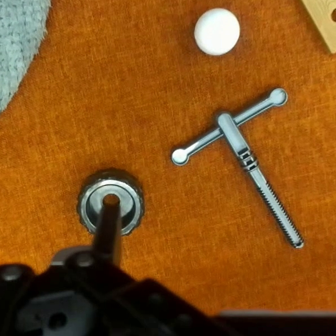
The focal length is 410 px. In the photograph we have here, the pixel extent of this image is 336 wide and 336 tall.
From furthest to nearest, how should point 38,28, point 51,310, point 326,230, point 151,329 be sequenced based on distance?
1. point 326,230
2. point 38,28
3. point 51,310
4. point 151,329

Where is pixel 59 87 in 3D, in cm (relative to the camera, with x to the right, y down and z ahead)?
(-9.3, -6.9, 35.3)

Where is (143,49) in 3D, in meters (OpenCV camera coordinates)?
(-0.021, -0.101, 0.351)

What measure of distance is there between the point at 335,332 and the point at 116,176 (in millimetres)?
278

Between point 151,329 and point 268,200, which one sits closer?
point 151,329

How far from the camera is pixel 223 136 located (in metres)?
0.36

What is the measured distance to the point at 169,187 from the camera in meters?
0.38

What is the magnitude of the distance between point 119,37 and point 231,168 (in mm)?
152

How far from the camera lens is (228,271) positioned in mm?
405

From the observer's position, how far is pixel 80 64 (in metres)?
0.35

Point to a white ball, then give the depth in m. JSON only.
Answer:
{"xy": [217, 32], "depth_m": 0.328}

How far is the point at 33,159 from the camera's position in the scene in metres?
0.36

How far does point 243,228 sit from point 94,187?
0.15 meters

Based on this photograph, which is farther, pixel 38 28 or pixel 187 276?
pixel 187 276

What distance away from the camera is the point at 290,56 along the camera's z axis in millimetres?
362

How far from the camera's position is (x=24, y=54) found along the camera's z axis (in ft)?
1.05

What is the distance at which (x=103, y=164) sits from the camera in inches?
14.54

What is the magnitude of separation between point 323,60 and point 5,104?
276 millimetres
